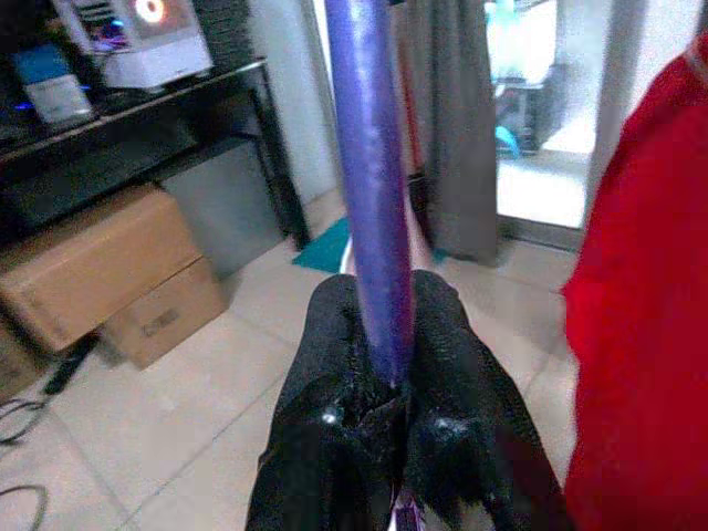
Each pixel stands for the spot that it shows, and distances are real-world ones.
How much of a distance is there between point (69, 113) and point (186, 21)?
0.37 metres

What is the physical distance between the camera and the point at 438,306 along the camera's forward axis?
75 millimetres

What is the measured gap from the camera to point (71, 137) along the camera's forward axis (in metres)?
1.00

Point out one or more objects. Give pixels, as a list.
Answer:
- purple hanger [368, 189]

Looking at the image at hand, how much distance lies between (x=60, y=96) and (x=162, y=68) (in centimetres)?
25.3

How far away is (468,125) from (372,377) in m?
1.07

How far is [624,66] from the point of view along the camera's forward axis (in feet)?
3.14

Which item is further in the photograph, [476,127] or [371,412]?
[476,127]

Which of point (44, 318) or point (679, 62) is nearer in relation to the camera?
point (679, 62)

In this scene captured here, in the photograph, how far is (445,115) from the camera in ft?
3.54

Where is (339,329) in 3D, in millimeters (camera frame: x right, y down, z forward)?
(-3, 11, 72)

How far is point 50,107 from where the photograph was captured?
107.0 centimetres

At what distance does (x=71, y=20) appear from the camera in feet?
3.54

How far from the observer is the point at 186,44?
1.13m

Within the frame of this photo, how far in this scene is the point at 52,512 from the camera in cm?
94.5

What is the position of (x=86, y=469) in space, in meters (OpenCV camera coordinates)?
(-0.615, 0.480, 1.015)

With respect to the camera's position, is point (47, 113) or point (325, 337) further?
point (47, 113)
